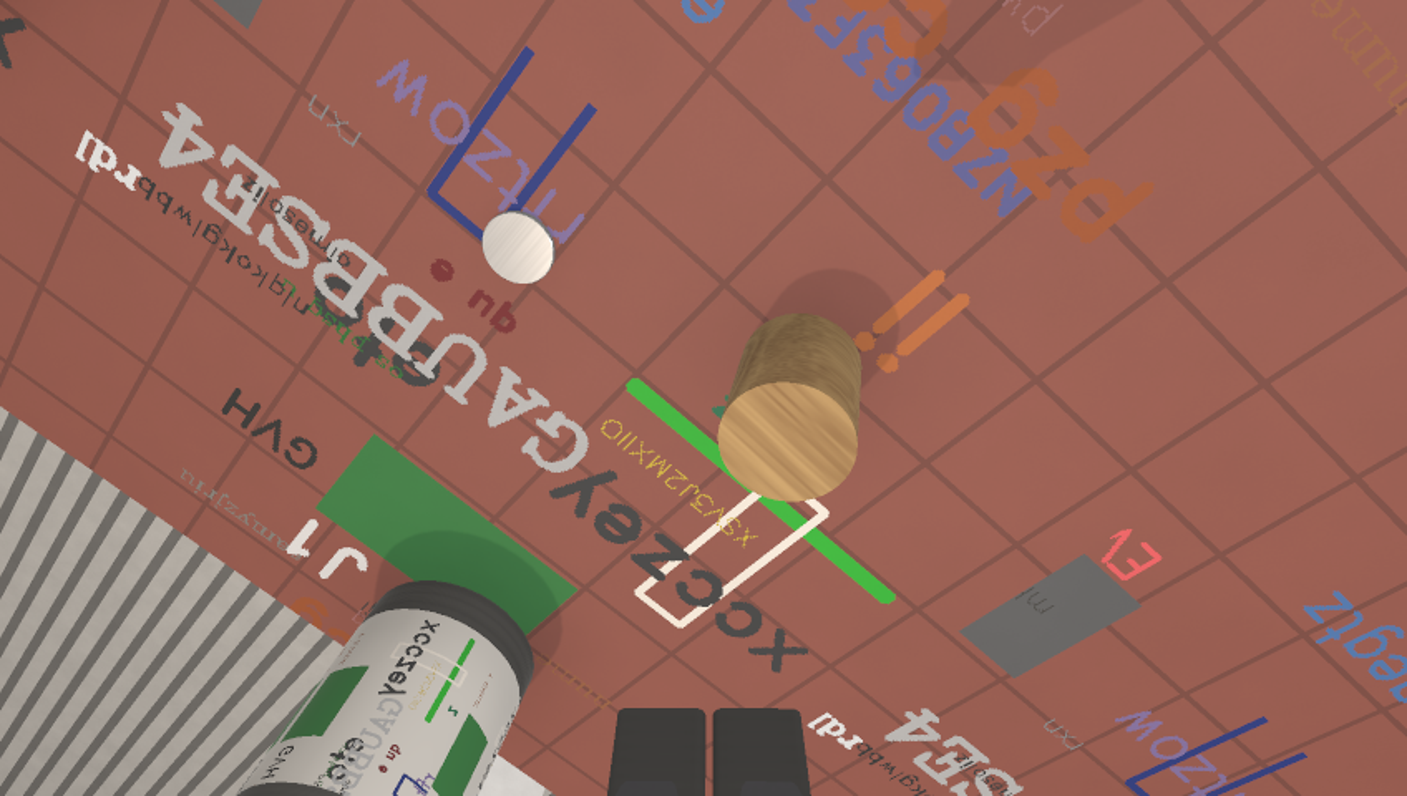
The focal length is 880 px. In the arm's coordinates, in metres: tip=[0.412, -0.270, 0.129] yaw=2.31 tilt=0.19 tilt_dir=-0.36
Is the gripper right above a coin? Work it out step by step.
Coin: at (518, 247)
Spot straight below the gripper: (805, 280)
Error right in the image ≈ -0.079 m
Error up in the image ≈ 0.006 m
Image right, in the arm's axes = (cos(yaw), sin(yaw)) = (cos(2.31), sin(2.31)) = (-0.674, 0.739)
Image up, in the arm's axes = (-sin(yaw), cos(yaw)) = (-0.739, -0.674)
Move = error right × image right + error up × image up = -0.079 × (-0.674, 0.739) + 0.006 × (-0.739, -0.674) = (0.049, -0.062) m
Goal = tip + move = (0.412, -0.270) + (0.049, -0.062) = (0.461, -0.332) m
Length of the move = √(0.049² + (-0.062)²) = 0.079 m
Lined up (within 0.02 m)? 0.079 ≥ 0.02, so no
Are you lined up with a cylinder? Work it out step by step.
Cylinder: at (793, 410)
Spot straight below the gripper: (805, 280)
Error right in the image ≈ 0.001 m
Error up in the image ≈ -0.017 m
Image right, in the arm's axes = (cos(yaw), sin(yaw)) = (cos(2.31), sin(2.31)) = (-0.674, 0.739)
Image up, in the arm's axes = (-sin(yaw), cos(yaw)) = (-0.739, -0.674)
Move = error right × image right + error up × image up = 0.001 × (-0.674, 0.739) + (-0.017) × (-0.739, -0.674) = (0.012, 0.012) m
Goal = tip + move = (0.412, -0.270) + (0.012, 0.012) = (0.424, -0.258) m
Length of the move = √(0.012² + 0.012²) = 0.017 m
Lined up (within 0.02 m)? 0.017 < 0.02, so yes
